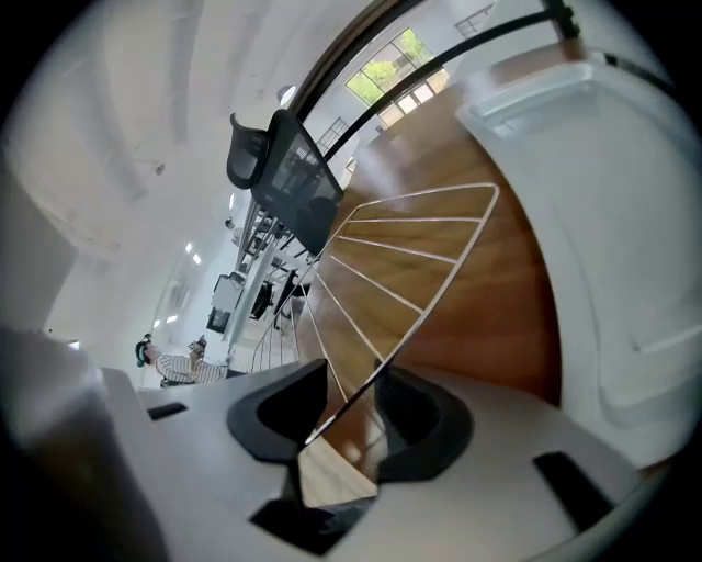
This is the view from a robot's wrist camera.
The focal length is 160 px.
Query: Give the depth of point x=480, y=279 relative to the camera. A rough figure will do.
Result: 86 millimeters
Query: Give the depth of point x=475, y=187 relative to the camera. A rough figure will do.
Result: 108 millimeters
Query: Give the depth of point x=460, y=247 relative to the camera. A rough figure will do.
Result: 105 millimeters
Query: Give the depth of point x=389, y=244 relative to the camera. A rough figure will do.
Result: 166 millimeters
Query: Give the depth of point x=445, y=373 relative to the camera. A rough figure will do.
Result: 83 millimeters
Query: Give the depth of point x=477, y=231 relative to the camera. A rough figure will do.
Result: 97 millimeters
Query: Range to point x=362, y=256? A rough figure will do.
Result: 196 millimeters
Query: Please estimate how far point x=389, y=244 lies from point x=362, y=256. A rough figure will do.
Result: 41 millimeters
